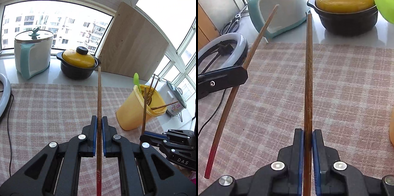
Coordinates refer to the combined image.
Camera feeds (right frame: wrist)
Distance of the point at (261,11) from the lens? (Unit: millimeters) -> That's 375 mm.
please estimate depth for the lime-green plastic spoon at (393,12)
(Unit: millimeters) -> It's roughly 132 mm from the lens.
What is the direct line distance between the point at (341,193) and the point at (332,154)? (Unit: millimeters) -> It comes to 29 mm.
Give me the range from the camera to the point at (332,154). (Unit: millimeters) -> Approximately 94 mm.
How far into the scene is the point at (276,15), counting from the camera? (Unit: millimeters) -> 405 mm, roughly.
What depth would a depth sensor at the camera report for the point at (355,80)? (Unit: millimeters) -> It's 297 mm away.
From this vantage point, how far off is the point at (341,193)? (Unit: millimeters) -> Looks like 67 mm.
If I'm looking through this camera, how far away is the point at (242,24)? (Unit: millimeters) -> I'd say 599 mm.
